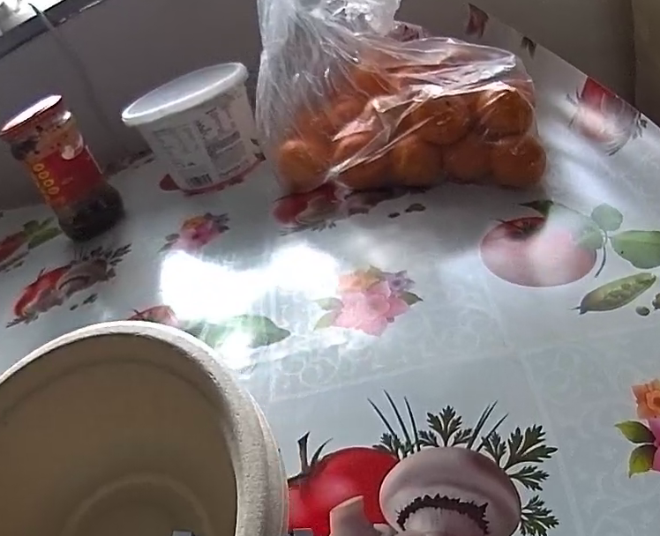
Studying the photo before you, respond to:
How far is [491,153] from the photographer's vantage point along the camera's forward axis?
355 millimetres

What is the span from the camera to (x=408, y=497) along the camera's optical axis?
0.203 m

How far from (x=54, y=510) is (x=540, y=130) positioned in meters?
0.420

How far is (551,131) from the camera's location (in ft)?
1.325

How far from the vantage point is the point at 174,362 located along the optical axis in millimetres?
155

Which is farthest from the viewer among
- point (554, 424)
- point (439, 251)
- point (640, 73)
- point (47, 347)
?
point (640, 73)

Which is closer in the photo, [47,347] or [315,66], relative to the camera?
[47,347]

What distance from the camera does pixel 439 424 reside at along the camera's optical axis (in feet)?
0.744

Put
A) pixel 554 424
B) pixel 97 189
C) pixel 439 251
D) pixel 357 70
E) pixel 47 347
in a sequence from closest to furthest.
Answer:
pixel 47 347 < pixel 554 424 < pixel 439 251 < pixel 357 70 < pixel 97 189

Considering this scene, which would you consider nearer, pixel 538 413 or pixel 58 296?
pixel 538 413

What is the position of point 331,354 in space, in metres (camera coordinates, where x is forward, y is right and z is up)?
(0.278, 0.001, -0.045)

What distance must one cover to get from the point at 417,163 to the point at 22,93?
536 mm

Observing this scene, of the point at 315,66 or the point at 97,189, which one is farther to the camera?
the point at 97,189

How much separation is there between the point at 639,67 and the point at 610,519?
2.005 ft

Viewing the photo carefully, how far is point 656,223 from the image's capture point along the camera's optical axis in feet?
0.969

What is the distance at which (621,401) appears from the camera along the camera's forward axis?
0.212 metres

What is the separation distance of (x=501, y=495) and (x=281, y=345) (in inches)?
5.75

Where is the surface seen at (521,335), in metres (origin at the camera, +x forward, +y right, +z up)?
(0.256, 0.095, -0.029)

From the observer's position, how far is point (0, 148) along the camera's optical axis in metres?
0.645

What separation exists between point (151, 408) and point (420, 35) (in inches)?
14.73

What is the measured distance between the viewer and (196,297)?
35.2cm

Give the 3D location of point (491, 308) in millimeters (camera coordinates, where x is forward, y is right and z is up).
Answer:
(275, 85, -18)

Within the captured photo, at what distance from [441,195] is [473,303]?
0.377 ft
